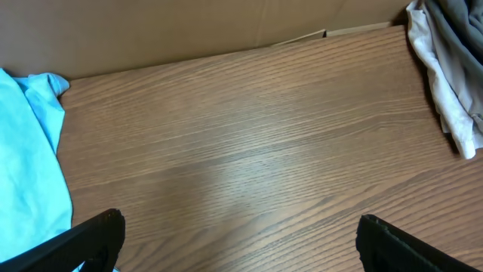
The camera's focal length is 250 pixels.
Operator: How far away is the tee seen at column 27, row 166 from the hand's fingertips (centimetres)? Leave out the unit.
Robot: 35.8
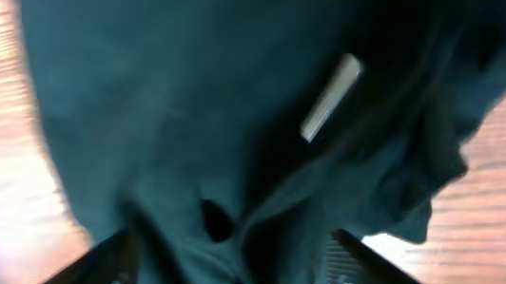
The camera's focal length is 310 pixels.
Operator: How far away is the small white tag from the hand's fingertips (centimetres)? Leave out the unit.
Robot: 8.2
